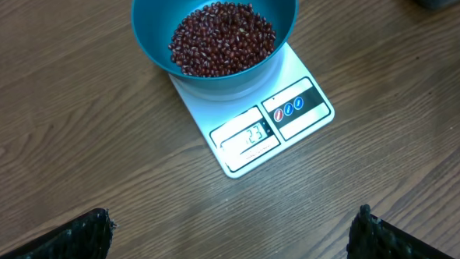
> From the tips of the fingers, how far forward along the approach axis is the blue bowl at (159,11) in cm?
25.5 cm.
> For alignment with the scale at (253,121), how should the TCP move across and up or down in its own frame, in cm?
Aligning the claw with the scale at (253,121) in the end effector's frame takes 2.3 cm right and 4.8 cm down.
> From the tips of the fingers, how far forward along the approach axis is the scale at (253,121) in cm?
21.1 cm.
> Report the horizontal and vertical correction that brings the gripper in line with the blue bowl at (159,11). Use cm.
8.7 cm left and 7.2 cm up should do it.
